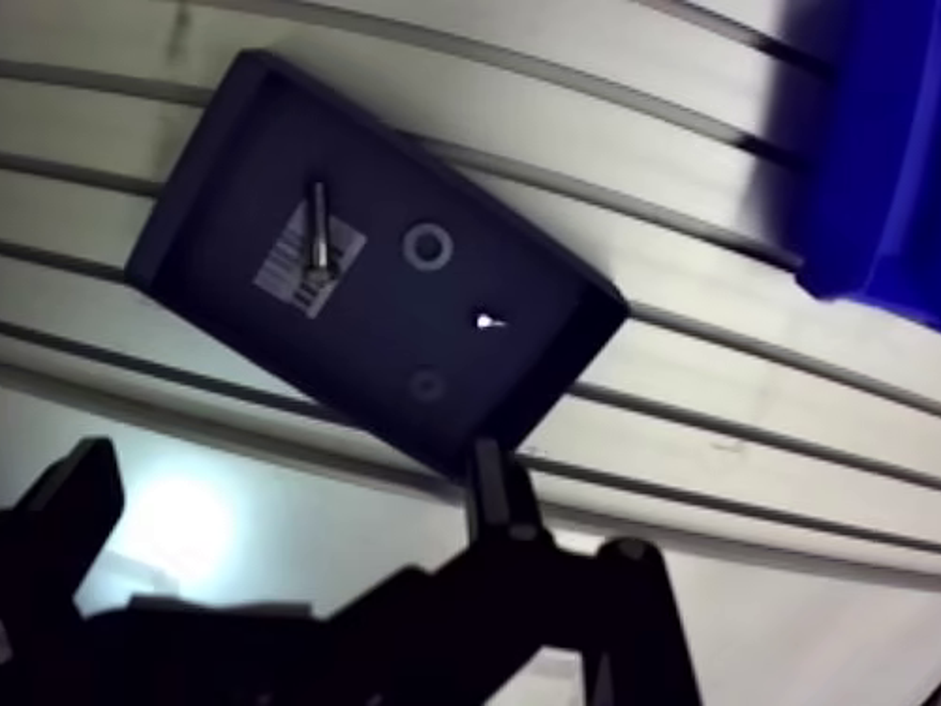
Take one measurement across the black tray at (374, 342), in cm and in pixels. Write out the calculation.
Actual size ~ 20.9 cm
Opposite edges: (182, 156), (560, 394)
Size in the image = sqrt((560 - 182)**2 + (394 - 156)**2) = 447 px
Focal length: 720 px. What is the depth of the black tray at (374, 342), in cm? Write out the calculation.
Depth = focal length * actual size / size in the image = 720 * 20.9 / 447 = 33.7 cm
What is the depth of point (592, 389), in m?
0.379
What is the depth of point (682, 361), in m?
0.363
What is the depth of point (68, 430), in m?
0.383
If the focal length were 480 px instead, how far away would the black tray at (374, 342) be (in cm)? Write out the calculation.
Depth = focal length * actual size / size in the image = 480 * 20.9 / 447 = 22.4 cm
